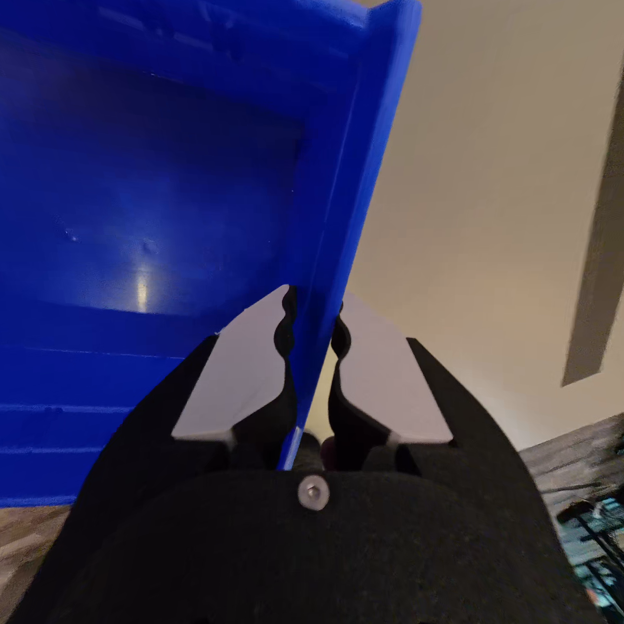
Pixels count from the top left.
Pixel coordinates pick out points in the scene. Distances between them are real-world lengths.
What's the length of the vector from the spot at 107,355 to the spot at 596,500? Roughly is fine. Don't use digits. Answer: four hundred twenty-one centimetres
The spot at 524,459 vs the spot at 53,81, which is nearer the lens? Answer: the spot at 53,81
Tell me the distance from the viewpoint to the spot at 102,45. Roughly is fine. Don't use digits. Answer: eleven centimetres
